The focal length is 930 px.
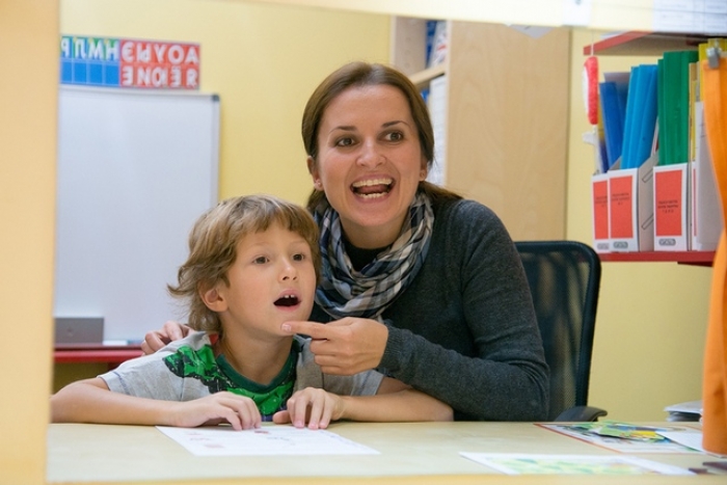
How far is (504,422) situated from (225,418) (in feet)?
1.62

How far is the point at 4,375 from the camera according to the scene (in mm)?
761

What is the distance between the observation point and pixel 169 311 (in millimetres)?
3730

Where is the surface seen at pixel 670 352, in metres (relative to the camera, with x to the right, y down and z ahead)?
(0.80, 0.29, 2.42)

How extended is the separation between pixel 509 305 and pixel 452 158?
4.60 feet

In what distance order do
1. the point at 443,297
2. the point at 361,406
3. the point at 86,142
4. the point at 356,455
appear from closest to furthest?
the point at 356,455 → the point at 361,406 → the point at 443,297 → the point at 86,142

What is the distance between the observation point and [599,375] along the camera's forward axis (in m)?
2.78

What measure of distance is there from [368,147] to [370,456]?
2.68ft

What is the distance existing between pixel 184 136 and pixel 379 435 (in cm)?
281

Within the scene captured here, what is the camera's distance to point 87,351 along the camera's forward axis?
3465 millimetres

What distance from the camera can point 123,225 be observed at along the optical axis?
375cm

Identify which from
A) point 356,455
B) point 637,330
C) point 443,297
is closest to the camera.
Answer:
point 356,455

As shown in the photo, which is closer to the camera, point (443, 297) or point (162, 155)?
point (443, 297)

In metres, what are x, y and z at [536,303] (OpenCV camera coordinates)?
(0.39, 0.14, 2.09)

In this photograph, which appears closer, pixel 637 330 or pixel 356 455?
pixel 356 455

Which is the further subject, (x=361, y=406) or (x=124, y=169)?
(x=124, y=169)

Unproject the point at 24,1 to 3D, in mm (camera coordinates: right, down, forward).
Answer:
(-281, -199, 767)

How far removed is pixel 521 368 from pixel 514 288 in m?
0.15

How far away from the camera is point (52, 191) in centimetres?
77

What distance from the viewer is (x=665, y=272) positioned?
8.04 ft

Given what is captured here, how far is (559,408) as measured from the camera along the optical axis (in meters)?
2.00

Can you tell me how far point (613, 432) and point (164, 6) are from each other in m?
3.06

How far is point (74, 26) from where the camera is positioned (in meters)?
3.74
